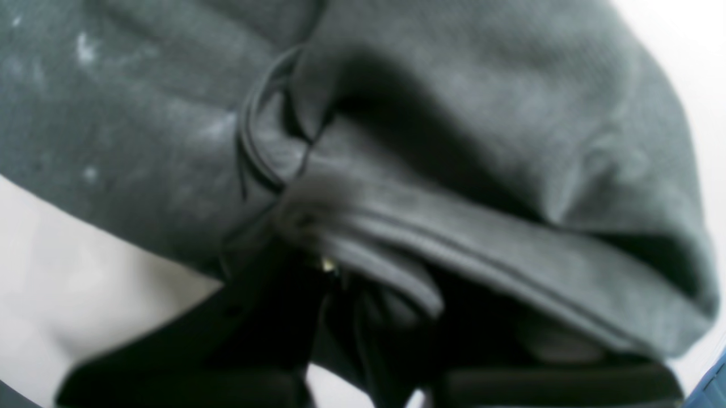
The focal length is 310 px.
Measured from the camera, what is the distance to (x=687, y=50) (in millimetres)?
130

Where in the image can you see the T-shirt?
[453, 141]

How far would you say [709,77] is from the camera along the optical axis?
14.2cm

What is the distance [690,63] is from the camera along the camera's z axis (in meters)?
0.135

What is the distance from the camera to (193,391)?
0.038 m

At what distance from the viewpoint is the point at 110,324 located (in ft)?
0.497
